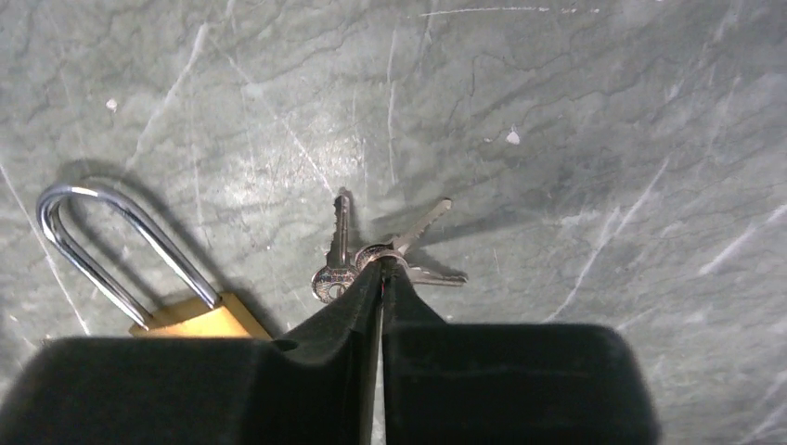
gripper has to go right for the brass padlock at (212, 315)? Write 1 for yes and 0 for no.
0
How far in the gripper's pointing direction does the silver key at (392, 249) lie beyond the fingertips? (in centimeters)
1.2
